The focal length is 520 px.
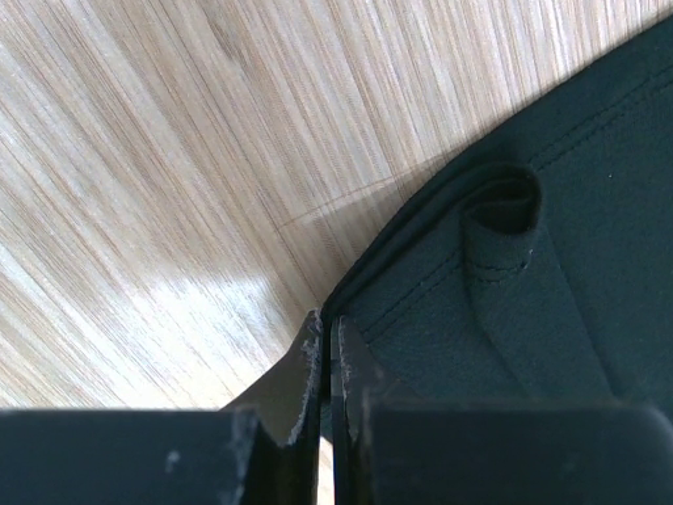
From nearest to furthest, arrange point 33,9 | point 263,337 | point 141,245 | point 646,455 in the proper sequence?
point 646,455 → point 33,9 → point 141,245 → point 263,337

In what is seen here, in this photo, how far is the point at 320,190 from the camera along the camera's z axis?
0.15 meters

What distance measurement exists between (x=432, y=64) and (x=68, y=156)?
101mm

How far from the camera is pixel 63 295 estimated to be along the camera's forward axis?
144 mm

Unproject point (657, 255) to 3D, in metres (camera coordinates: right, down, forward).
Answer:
(0.119, 0.001, 0.188)

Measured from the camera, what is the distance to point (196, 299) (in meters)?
0.16

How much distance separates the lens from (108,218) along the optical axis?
139 millimetres

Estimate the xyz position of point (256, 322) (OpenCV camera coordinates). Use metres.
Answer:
(-0.026, 0.022, 0.166)

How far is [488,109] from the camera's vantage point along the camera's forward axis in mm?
159

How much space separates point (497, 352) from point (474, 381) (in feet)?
0.05

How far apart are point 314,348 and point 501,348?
0.10m

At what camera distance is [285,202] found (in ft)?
0.50

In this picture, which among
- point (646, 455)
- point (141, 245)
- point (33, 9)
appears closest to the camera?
point (646, 455)

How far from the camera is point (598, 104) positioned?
0.534 feet

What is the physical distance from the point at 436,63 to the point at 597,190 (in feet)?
0.24

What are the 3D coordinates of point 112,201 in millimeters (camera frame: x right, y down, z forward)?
(-60, -14, 137)

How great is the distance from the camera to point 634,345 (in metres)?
0.20

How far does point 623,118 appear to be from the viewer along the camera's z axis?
0.540 feet

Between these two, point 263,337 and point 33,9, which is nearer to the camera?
point 33,9

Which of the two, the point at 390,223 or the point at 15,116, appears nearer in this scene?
the point at 15,116

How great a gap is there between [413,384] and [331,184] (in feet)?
0.26

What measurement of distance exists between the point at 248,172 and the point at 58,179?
0.158 ft

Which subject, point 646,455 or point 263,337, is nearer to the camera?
point 646,455
